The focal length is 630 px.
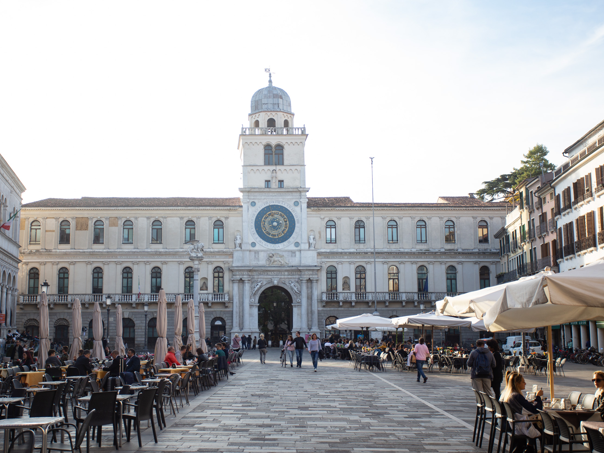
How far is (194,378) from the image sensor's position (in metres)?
19.0

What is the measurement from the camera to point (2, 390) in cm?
1562

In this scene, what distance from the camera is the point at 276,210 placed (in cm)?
5540

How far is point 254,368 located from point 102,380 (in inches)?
606

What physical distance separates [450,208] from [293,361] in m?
30.2

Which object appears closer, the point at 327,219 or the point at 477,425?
the point at 477,425

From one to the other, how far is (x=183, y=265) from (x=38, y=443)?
147 feet

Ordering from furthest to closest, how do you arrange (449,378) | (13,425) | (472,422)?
(449,378), (472,422), (13,425)

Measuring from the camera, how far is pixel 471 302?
12674mm

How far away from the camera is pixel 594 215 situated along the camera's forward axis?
115 feet

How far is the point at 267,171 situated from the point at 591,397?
4726cm

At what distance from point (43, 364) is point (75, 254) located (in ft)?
106

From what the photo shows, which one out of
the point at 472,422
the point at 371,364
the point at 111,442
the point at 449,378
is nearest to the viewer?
the point at 111,442

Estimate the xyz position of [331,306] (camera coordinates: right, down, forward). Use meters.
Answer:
(2.53, 6.95, 55.51)

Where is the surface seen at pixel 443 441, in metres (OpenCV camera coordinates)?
(2.45, 3.73, 11.09)

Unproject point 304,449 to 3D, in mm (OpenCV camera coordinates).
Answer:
(35, 3635, 10355)

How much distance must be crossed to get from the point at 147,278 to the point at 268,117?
1814cm

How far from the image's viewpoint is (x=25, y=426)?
8108 millimetres

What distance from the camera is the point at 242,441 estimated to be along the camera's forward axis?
1089cm

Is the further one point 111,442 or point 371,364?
point 371,364

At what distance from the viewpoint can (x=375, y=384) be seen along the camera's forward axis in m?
21.4

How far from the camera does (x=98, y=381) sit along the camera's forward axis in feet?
46.8

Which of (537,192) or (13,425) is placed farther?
(537,192)
